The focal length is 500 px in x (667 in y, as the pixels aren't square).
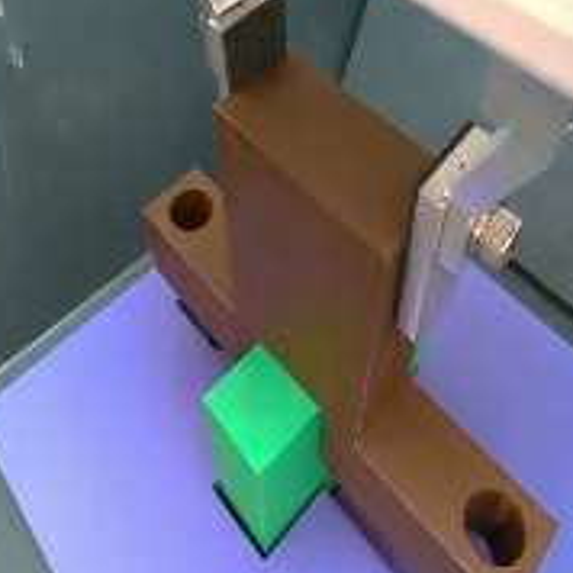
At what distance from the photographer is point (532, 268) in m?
0.334

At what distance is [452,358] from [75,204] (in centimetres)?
23.3

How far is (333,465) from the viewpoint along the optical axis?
188 millimetres

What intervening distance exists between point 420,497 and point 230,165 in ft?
0.321

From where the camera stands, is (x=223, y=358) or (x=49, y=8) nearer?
(x=223, y=358)

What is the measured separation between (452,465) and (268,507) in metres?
0.066

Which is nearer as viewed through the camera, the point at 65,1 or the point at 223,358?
the point at 223,358

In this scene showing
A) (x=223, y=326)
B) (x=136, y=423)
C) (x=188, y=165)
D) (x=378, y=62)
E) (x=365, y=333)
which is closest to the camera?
(x=365, y=333)

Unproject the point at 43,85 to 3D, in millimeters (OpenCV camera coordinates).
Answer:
(-135, -83, 287)

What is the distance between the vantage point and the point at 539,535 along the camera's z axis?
151mm

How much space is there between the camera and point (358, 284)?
12.4 centimetres

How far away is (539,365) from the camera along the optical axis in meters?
0.243

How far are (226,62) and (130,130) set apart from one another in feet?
0.686

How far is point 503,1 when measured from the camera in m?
0.069

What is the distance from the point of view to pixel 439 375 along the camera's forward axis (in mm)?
241

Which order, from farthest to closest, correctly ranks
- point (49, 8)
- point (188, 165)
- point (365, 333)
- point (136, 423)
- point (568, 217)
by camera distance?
point (188, 165) > point (568, 217) > point (49, 8) > point (136, 423) > point (365, 333)

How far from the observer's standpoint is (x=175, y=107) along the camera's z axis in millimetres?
344

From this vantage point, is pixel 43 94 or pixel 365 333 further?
pixel 43 94

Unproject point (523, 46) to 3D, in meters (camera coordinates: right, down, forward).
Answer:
(0.033, -0.025, 0.069)

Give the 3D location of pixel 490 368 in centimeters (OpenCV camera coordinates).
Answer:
(10.1, 3.0, 24.2)

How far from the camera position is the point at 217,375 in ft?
0.795

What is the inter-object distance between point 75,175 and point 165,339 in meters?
0.114

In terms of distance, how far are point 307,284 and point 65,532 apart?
137 mm
